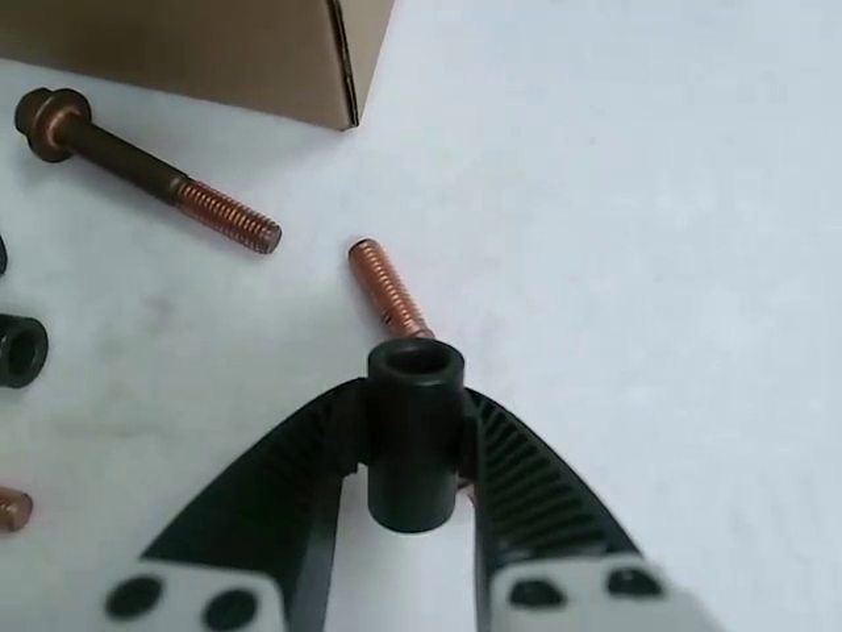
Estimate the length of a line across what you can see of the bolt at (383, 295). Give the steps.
Actual span ≈ 1.0 cm
Opposite edges: (371, 303), (404, 284)
Apparent span = √((404 − 371)² + (303 − 284)²) = 38 px
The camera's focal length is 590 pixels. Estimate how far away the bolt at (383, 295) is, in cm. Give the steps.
Depth = focal length × actual span / apparent span = 590 × 1.0 / 38 = 15.5 cm
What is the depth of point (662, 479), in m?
0.151
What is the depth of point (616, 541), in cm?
8.5
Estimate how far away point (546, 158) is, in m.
0.170
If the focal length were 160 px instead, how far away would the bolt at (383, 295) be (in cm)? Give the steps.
Depth = focal length × actual span / apparent span = 160 × 1.0 / 38 = 4.2 cm
